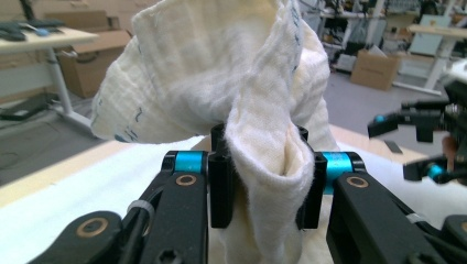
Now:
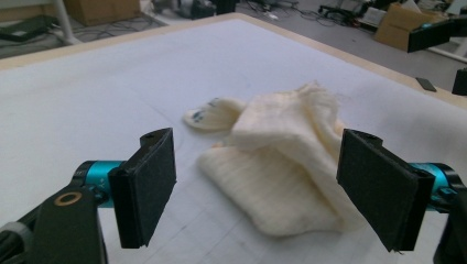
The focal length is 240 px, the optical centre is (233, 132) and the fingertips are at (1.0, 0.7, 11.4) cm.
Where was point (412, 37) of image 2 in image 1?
[370, 130]
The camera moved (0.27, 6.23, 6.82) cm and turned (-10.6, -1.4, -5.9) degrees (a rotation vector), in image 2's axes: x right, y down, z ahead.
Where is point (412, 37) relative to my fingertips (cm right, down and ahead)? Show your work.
Match in image 1: (370, 130)
Lens distortion: small
Without the rotation = (370, 130) rotated by (10.6, 1.4, 5.9) degrees = (382, 100)
Shift in y = 100 - 37 = 63 px
Pixels from centre = 100 - 132 = -32 px
Depth = (focal length * move down - pixels from centre * move ahead) / shift = (240 * 6.23 - (-32) * 6.82) / 63 = (1495.2 - (-218.24)) / 63 = 1713.44 / 63 = 27.2 cm
Right of the camera ~ 20.5 cm
Down from the camera ~ -10.9 cm
Offset = (right, down, depth) - fingertips = (20.5, -10.9, 27.2) - (1.0, 0.7, 11.4) = (19.5, -11.6, 15.8) cm
If I closed now, would that point be between the fingertips? no
